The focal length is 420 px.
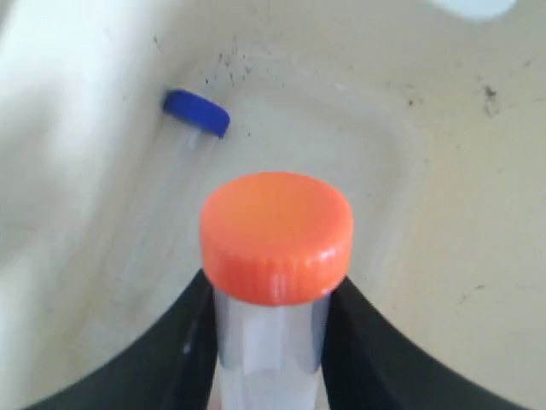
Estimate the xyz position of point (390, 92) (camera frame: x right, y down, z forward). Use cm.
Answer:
(6.8, -5.4, 24.2)

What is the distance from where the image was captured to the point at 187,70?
0.231 m

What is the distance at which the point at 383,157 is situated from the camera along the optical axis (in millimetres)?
247

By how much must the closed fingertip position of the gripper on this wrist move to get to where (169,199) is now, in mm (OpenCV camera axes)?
(-57, -24, 115)

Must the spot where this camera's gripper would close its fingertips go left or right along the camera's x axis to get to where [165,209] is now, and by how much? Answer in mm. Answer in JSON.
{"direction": "left", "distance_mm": 59}

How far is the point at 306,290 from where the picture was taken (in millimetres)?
81

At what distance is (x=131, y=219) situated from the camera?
23.4cm

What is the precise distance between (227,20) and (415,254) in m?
0.168

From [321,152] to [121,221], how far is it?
0.388 feet

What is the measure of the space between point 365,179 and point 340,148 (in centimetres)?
2.3

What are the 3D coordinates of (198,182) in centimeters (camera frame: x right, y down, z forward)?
(-4.1, -0.2, 23.7)

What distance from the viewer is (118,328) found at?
0.233m

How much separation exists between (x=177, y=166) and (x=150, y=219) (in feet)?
0.109

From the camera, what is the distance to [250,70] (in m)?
0.238

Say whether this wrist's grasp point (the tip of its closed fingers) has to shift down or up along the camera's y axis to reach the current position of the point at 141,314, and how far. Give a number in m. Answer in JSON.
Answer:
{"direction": "down", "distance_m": 0.039}

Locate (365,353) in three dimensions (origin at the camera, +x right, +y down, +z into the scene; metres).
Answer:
(0.016, 0.028, 0.072)

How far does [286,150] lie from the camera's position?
9.47 inches

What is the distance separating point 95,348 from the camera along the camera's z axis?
0.231m

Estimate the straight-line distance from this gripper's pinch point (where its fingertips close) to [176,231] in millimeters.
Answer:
127

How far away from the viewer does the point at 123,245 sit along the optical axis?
233 millimetres

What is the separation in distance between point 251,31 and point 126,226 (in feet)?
0.417

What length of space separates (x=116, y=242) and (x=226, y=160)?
7.5 centimetres
